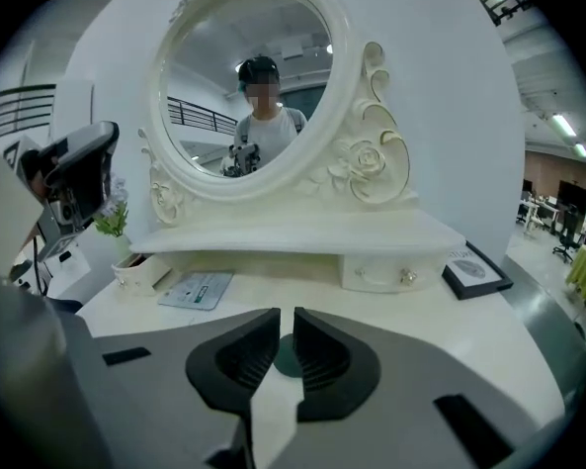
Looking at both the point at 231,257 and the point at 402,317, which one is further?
the point at 231,257

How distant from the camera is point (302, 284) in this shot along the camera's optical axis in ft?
0.824

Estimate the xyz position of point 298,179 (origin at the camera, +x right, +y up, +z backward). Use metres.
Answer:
(0.011, 0.103, -0.271)

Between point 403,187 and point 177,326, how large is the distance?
0.453 metres

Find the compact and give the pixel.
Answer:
(289, 357)

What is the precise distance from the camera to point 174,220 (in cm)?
37.1

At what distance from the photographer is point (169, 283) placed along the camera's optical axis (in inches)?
10.72

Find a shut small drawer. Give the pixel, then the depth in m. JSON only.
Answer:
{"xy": [391, 275], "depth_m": 0.181}

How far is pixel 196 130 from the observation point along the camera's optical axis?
310.7cm

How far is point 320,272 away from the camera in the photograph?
0.893ft

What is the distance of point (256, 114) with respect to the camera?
62.1 centimetres

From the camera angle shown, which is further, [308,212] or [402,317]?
[308,212]

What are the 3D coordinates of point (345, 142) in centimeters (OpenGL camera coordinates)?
(9.0, 15.6, -22.7)

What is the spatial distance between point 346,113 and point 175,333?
12.82 inches

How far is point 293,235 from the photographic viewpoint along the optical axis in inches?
8.57

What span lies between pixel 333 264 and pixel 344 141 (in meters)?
0.224

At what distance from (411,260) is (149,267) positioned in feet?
1.585

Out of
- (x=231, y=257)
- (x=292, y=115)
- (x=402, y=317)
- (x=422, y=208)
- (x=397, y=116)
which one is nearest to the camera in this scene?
(x=402, y=317)

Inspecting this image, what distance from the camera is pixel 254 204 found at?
311 mm
